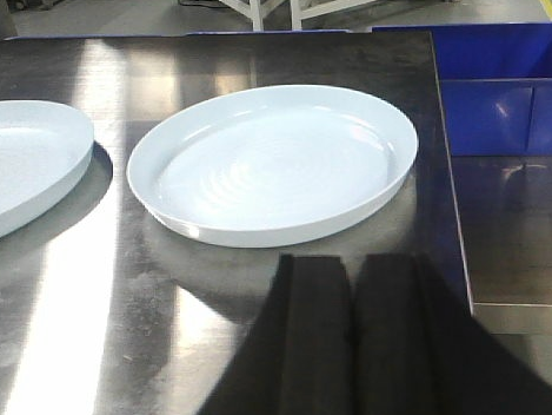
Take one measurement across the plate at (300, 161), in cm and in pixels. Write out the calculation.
Real span ≈ 17.6 cm
Edge pixels: (131, 186), (416, 145)
Span in the image = √((416 − 131)² + (186 − 145)²) = 288 px
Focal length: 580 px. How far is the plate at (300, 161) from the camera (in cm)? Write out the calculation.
Distance from the camera = focal length × real span / span in the image = 580 × 17.6 / 288 = 35.4 cm
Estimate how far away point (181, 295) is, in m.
0.291
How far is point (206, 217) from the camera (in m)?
0.343
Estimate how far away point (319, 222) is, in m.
0.306
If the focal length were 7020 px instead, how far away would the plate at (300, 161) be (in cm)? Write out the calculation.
Distance from the camera = focal length × real span / span in the image = 7020 × 17.6 / 288 = 429.0 cm
